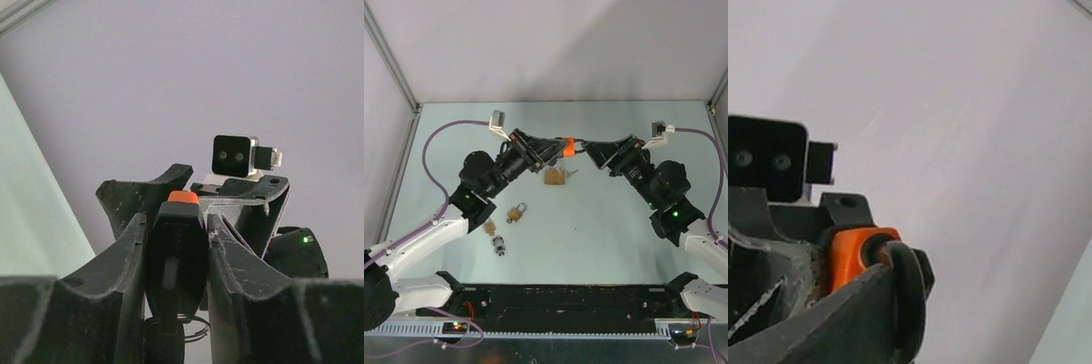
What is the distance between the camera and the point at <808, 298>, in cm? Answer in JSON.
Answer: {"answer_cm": 17.9}
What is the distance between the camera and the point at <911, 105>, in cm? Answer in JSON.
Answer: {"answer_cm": 82.9}
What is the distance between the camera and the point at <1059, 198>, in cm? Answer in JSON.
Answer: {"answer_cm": 87.3}
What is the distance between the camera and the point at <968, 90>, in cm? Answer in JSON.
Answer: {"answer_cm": 84.8}
